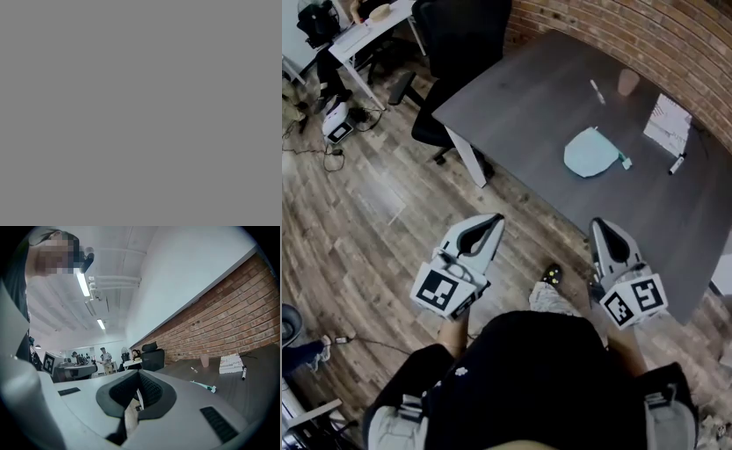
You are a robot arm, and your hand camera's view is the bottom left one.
Figure out whether the spot at pixel (179, 312) or the spot at pixel (159, 356) is nearer the camera.
the spot at pixel (179, 312)
How far is the spot at pixel (78, 325) away from the spot at pixel (116, 287)?
4430 mm
In the actual world, the spot at pixel (179, 294) is how far from the spot at pixel (179, 312)?
237 mm
How far is the spot at pixel (159, 356) away from the spot at pixel (180, 331)?
552 mm
in the picture how much farther away the spot at pixel (78, 325) is than the spot at pixel (179, 294)
3080 mm
